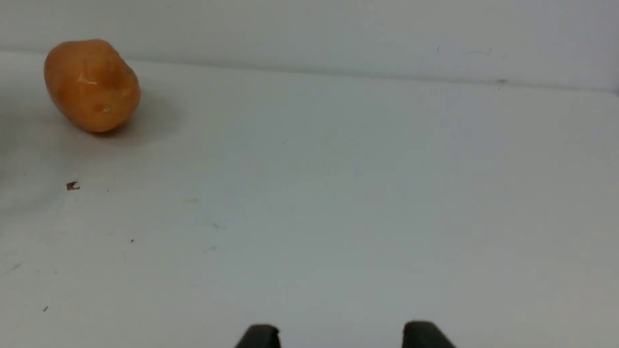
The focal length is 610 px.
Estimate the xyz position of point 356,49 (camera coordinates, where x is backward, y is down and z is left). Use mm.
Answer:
(-573, -115, -44)

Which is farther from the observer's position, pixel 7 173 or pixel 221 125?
pixel 221 125

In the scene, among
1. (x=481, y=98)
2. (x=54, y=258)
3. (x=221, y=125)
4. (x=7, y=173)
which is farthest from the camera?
(x=481, y=98)

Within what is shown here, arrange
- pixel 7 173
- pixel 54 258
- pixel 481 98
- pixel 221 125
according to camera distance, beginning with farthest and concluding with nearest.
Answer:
pixel 481 98
pixel 221 125
pixel 7 173
pixel 54 258

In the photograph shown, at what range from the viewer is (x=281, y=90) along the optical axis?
1.807ft

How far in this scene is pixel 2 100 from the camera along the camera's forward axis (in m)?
0.511

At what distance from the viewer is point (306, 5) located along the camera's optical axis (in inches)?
21.81

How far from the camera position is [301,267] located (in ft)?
1.178

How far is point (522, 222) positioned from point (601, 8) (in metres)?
0.249

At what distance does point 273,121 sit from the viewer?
1.649 feet

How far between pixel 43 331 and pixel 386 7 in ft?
1.271

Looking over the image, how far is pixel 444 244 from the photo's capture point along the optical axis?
38.1 centimetres

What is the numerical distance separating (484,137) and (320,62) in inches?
6.88

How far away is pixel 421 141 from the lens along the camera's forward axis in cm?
48.8

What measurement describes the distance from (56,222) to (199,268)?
101mm

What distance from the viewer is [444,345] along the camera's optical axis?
0.101 metres

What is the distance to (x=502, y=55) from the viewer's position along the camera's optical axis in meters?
0.569

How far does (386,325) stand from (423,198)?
123mm

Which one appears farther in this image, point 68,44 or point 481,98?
point 481,98

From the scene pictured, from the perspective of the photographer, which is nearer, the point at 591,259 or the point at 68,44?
the point at 591,259

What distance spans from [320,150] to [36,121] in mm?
223

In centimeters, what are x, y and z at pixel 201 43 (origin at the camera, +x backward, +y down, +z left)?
(-58.0, -12.1, 10.0)

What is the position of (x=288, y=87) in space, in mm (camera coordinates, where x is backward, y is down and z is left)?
(-557, -78, 18)
